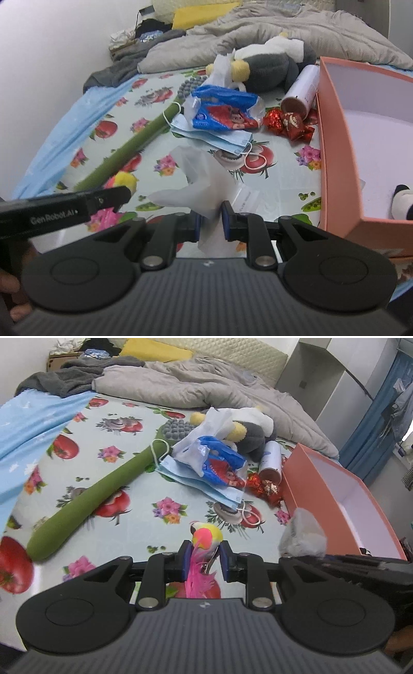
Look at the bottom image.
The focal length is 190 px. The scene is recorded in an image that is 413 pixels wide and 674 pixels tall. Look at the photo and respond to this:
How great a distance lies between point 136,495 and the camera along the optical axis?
12.20 inches

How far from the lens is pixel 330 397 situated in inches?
59.54

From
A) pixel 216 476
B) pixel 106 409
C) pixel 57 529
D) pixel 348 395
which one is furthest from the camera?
pixel 348 395

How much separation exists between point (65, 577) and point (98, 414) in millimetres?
439

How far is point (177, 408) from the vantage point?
621 mm

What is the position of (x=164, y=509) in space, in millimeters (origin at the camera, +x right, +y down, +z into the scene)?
(-68, 14, 312)

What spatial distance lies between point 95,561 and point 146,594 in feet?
0.63

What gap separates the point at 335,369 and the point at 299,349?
45.6 centimetres

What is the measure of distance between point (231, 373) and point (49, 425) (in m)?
0.95

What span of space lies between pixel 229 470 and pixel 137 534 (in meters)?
0.23

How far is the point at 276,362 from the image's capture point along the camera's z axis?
1587 millimetres

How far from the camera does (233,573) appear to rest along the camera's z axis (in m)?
0.10

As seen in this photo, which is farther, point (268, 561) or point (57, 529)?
point (268, 561)

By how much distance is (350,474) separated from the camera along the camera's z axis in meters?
0.49

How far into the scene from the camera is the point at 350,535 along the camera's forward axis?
23.5cm

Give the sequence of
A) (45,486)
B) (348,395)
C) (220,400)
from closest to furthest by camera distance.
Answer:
(45,486) → (220,400) → (348,395)

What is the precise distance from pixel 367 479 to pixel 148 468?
2.57 meters

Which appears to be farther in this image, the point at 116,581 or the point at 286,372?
the point at 286,372

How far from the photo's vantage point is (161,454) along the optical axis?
1.244ft

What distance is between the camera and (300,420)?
97.2 centimetres

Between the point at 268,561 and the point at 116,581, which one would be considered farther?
the point at 268,561

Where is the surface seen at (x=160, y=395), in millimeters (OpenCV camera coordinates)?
(-154, -360, 582)

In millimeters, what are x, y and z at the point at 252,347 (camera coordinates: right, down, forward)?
(470, -1536, 1460)
